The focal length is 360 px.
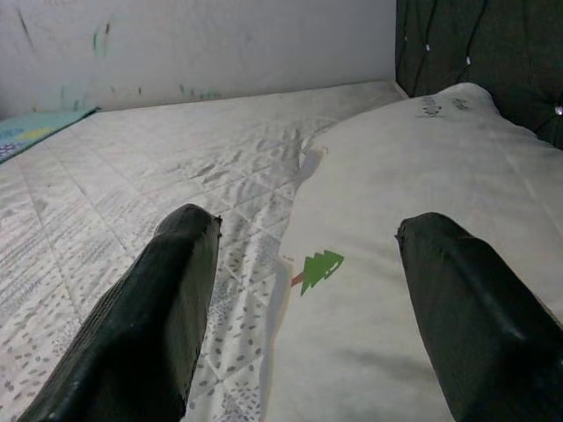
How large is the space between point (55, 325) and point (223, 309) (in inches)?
8.39

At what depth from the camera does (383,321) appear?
0.719 ft

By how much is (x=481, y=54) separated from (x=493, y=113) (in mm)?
186

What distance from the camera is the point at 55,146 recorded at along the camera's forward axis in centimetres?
115.3

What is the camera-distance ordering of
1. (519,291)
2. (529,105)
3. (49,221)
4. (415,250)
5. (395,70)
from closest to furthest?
1. (519,291)
2. (415,250)
3. (529,105)
4. (49,221)
5. (395,70)

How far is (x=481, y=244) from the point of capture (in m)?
0.077

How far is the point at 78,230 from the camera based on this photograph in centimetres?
65.2

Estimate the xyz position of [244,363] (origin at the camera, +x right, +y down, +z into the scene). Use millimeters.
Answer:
(-41, 163, 374)

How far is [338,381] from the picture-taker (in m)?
0.201

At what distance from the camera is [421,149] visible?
0.386m

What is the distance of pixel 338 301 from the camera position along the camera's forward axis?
0.237 meters

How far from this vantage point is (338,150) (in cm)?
39.5

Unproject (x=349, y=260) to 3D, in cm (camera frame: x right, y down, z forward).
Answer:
(4.9, 3.9, 26.3)

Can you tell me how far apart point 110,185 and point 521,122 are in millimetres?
788

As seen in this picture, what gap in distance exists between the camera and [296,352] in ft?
0.728

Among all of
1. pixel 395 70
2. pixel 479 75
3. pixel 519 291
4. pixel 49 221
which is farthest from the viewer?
pixel 395 70

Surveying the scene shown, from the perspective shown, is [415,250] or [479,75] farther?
[479,75]

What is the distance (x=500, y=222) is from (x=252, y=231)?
384 mm

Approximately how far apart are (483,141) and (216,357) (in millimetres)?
358

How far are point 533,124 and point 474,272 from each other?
19.05 inches

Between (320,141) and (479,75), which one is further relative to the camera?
(479,75)

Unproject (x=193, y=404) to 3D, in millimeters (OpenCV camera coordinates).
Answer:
(-84, 188, 339)

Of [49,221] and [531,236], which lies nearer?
[531,236]
